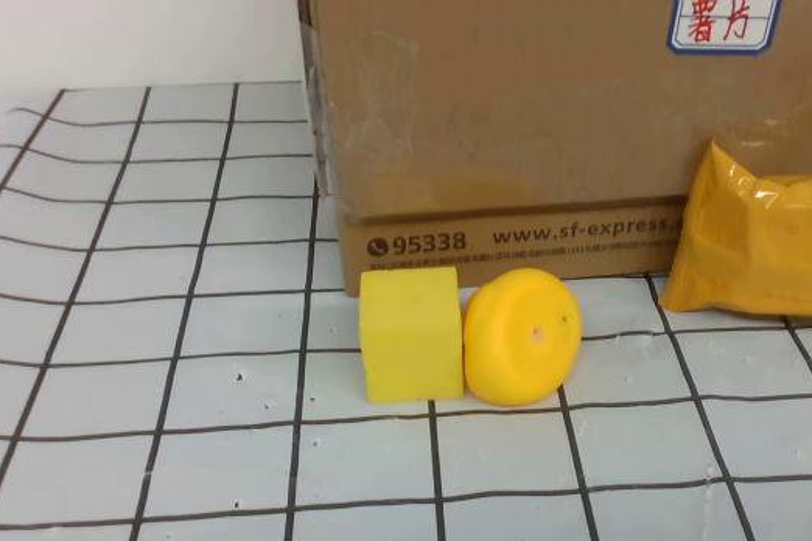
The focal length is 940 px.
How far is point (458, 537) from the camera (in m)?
0.30
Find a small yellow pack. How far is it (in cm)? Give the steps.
Location: (791, 244)
Endpoints: (781, 314), (799, 177)
Size in pixels = √((799 - 781)² + (314 - 177)²) = 138 px
Actual size ≈ 5.3 cm
Distance from the camera = focal length · actual size / size in pixels = 940 · 5.3 / 138 = 36.1 cm
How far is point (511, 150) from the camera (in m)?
0.35
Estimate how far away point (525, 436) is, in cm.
33.2
